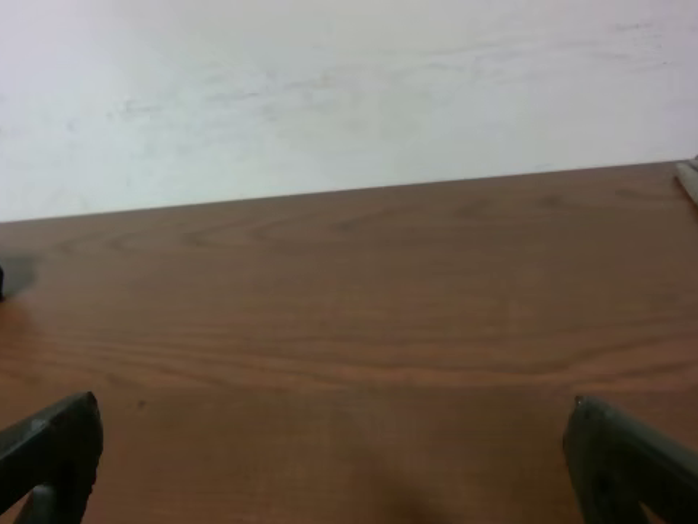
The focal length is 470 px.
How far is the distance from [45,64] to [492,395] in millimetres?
659

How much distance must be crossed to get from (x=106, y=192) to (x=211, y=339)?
0.413 m

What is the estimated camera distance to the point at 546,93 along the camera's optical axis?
1.756 ft

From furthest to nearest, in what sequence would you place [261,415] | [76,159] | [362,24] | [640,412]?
[76,159]
[362,24]
[261,415]
[640,412]

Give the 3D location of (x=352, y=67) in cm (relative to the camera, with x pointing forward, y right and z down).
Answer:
(54.6, 0.4, -22.5)

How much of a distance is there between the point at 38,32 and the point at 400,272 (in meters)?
0.545

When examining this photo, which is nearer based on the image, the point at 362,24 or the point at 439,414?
the point at 439,414

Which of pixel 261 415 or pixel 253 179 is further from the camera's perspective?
pixel 253 179

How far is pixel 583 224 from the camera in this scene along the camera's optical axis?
1.522 ft

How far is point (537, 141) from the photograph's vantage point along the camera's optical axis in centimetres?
56.4

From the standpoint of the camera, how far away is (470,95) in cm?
54.6

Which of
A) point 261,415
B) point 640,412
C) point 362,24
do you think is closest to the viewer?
point 640,412

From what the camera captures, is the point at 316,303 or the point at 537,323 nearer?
the point at 537,323

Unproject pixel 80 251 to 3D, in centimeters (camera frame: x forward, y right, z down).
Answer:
(60.0, -35.0, -1.4)

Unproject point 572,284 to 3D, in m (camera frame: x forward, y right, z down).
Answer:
(0.389, 0.181, 0.018)

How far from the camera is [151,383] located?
36.3 cm

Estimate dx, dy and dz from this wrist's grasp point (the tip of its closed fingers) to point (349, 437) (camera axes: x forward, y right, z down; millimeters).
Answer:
(199, 4, 74)

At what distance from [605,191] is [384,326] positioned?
1.017ft

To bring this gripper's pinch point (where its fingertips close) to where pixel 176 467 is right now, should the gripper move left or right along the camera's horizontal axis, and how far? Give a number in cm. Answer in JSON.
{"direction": "left", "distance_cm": 10.5}

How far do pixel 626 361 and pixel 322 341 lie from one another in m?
0.212

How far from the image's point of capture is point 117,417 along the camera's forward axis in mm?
338

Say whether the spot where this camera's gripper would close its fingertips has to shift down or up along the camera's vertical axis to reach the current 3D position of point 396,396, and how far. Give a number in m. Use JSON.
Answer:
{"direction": "down", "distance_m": 0.055}

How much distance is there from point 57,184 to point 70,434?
28.94 inches

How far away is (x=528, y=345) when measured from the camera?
339 mm

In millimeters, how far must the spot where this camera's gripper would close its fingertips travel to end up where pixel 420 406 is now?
226

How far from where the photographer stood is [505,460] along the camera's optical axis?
26.5cm

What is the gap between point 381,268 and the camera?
45.3 cm
